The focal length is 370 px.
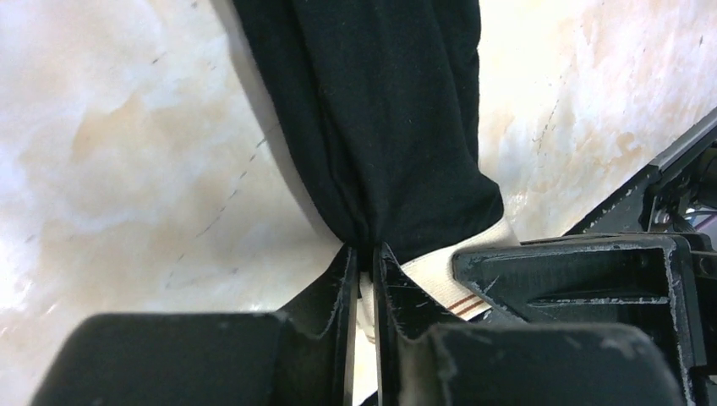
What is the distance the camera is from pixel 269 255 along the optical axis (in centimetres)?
13.7

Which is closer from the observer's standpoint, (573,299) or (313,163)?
(313,163)

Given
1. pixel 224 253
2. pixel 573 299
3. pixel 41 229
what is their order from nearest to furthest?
pixel 41 229 < pixel 224 253 < pixel 573 299

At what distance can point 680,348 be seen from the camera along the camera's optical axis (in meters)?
0.136

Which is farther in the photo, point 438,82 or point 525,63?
point 525,63

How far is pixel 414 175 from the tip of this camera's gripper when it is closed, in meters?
0.037

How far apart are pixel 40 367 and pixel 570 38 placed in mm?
261

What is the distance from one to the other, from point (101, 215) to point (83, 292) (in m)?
0.025

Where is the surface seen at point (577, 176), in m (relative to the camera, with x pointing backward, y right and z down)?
(-0.250, 0.147, -0.018)

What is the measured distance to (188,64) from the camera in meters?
0.101

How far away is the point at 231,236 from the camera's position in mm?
126

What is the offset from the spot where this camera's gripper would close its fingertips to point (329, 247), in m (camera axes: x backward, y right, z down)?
(-0.002, -0.015, -0.001)

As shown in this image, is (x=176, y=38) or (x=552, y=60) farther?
(x=552, y=60)

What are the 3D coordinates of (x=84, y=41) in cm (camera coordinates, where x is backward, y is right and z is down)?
(-8.8, -6.8, -3.9)

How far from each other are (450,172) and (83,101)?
12.6 cm

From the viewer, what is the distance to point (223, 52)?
0.105 meters

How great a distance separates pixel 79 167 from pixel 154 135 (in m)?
0.020

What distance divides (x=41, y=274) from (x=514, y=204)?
0.705 feet

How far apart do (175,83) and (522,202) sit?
0.195 meters

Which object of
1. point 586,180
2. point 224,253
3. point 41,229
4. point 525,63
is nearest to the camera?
point 41,229

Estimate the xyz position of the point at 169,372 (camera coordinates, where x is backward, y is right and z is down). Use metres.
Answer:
(-0.032, -0.017, 0.015)

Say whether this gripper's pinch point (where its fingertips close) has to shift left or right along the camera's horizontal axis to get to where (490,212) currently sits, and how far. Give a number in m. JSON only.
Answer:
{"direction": "right", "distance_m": 0.056}

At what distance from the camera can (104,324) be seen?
0.115ft

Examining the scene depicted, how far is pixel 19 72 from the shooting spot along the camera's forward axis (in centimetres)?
8.4

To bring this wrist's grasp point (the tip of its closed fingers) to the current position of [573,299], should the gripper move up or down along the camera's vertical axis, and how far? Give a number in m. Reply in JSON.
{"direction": "down", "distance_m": 0.020}

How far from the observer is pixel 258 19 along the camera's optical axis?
10.6 centimetres

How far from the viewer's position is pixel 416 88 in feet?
0.462
